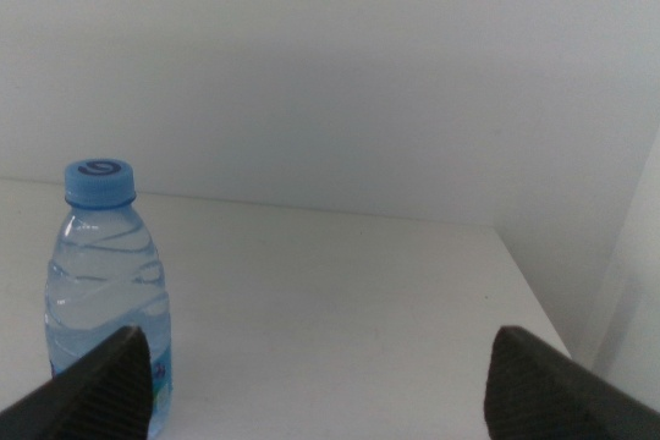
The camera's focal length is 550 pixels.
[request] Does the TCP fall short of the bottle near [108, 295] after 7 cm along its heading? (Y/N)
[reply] Y
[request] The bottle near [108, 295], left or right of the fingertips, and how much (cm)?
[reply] left: 9.7 cm
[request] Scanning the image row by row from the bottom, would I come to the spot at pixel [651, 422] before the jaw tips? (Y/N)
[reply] Y
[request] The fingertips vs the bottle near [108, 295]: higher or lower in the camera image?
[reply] lower
